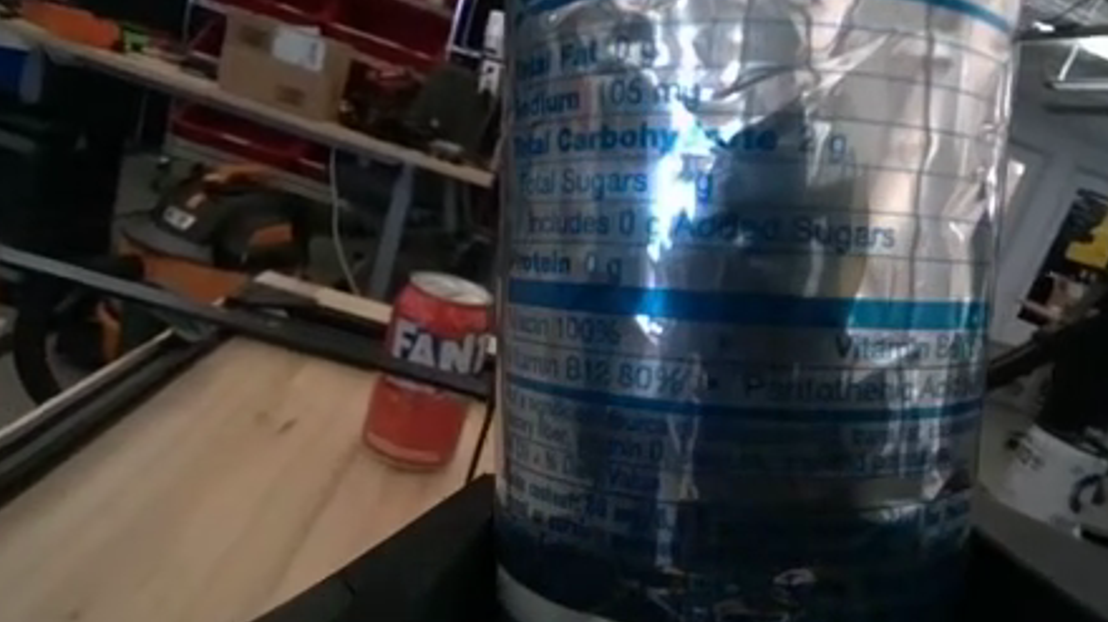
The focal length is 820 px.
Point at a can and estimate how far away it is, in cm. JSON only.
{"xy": [749, 343], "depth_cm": 7.0}
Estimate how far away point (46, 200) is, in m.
2.309
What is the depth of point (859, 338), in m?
0.071
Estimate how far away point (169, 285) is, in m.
2.078
